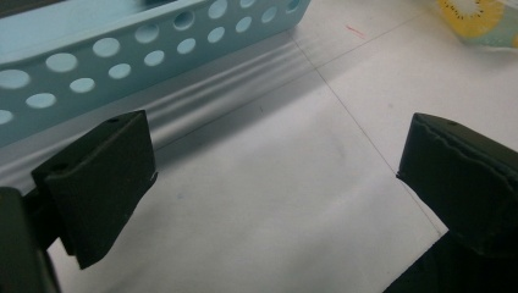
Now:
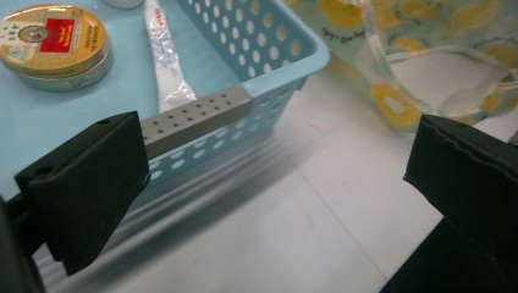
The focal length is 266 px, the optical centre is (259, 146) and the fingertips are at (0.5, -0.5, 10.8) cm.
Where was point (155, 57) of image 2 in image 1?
out of view
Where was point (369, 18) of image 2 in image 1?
out of view
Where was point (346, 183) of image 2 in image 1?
[393, 107]
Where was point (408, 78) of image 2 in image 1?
out of view
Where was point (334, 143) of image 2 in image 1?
[380, 53]
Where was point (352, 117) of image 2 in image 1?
[407, 21]
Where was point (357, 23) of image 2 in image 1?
out of view
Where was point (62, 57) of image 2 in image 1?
out of view
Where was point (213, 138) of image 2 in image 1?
[204, 17]
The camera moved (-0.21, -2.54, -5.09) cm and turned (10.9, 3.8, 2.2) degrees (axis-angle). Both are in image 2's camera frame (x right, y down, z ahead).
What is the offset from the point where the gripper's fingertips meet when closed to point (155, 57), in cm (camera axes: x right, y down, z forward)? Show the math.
In image 1: out of view, so can't triangulate
Depth ≈ 20.6 cm
Right of the camera = (x − centre x) × depth / focal length = (155 − 259) × 20.6 / 266 = -8.1 cm
Down from the camera = (y − centre y) × depth / focal length = (57 − 146) × 20.6 / 266 = -6.9 cm
Offset = (right, down, depth) − fingertips = (-8.1, -6.9, 20.6) − (0.5, -0.5, 10.8) = (-8.6, -6.4, 9.8) cm
Between the fingers? no
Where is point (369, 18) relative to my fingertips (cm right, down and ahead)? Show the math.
In image 1: out of view, so can't triangulate
Depth ≈ 20.0 cm
Right of the camera = (x − centre x) × depth / focal length = (369 − 259) × 20.0 / 266 = 8.3 cm
Down from the camera = (y − centre y) × depth / focal length = (18 − 146) × 20.0 / 266 = -9.6 cm
Offset = (right, down, depth) − fingertips = (8.3, -9.6, 20.0) − (0.5, -0.5, 10.8) = (7.8, -9.1, 9.2) cm
Between the fingers? no
